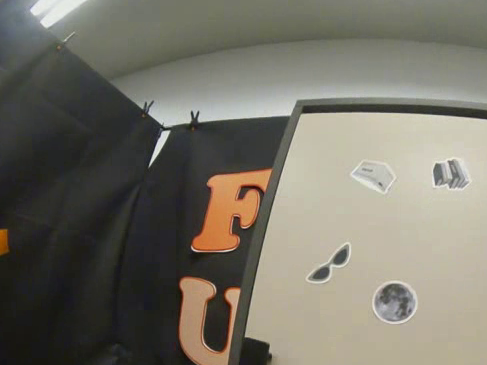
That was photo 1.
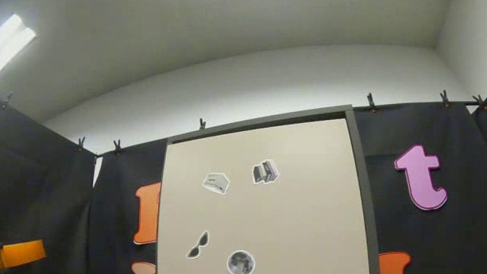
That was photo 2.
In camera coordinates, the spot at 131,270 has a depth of 73.8 centimeters.
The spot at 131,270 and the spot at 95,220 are 33.9 centimeters apart.
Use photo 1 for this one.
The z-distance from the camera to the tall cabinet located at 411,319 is 25.2 centimeters.
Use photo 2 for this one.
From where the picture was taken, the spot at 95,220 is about 93.0 centimeters away.
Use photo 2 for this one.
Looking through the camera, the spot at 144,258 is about 76.3 centimeters away.
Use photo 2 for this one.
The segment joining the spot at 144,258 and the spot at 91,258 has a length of 30.0 centimeters.
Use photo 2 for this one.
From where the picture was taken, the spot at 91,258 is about 81.2 centimeters away.
